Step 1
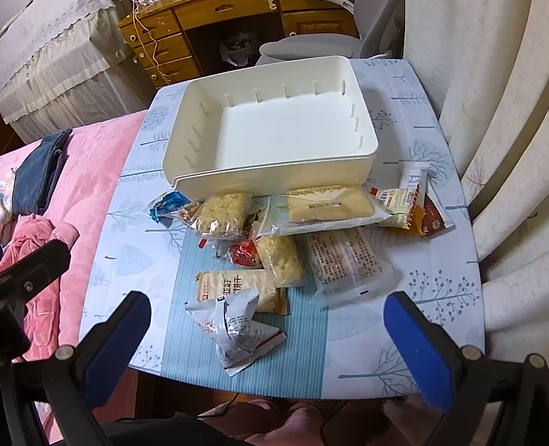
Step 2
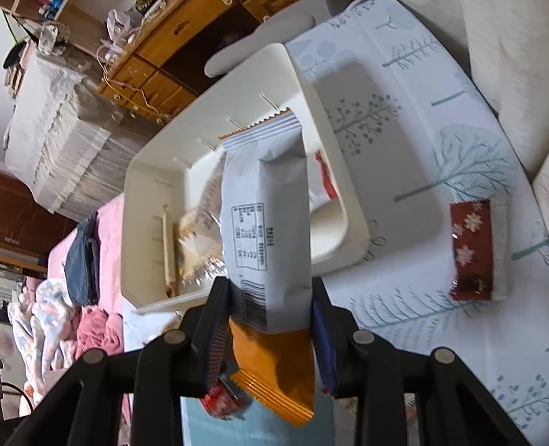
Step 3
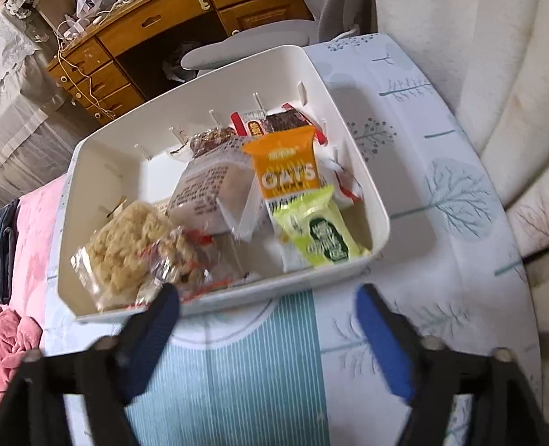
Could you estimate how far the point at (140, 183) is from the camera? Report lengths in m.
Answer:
I'd estimate 0.359 m.
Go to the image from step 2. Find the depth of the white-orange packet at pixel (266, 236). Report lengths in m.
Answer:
About 0.099 m.
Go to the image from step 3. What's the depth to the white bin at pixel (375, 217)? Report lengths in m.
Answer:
The white bin at pixel (375, 217) sits about 0.188 m away.
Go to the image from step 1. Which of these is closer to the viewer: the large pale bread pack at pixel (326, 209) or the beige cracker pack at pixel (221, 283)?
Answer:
The large pale bread pack sits closer.
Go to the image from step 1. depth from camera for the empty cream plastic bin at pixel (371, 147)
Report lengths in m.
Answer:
0.365 m from the camera.
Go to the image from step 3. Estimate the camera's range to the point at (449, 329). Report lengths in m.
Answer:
I'd estimate 0.203 m.
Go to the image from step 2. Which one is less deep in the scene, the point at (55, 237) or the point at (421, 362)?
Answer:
That would be the point at (421, 362).
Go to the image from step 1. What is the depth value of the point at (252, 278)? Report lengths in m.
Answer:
I'd estimate 0.373 m.
